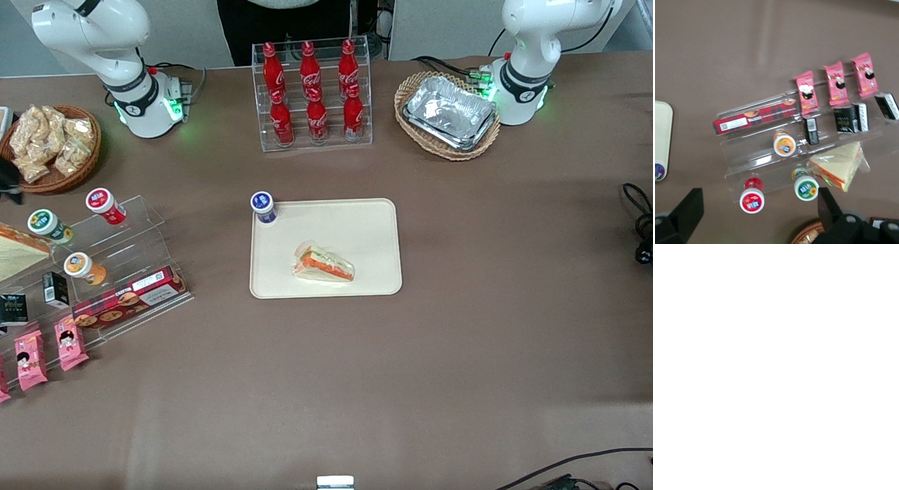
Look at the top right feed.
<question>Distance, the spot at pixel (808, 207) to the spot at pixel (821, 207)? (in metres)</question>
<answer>0.623 m</answer>
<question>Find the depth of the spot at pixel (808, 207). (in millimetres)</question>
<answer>693 mm</answer>
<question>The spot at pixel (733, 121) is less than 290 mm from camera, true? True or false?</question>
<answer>false</answer>
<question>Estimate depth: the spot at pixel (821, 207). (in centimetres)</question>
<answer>12.7 cm</answer>
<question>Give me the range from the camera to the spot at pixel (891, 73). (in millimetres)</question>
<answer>657 mm</answer>
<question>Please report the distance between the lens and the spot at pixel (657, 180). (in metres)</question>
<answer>0.641 m</answer>
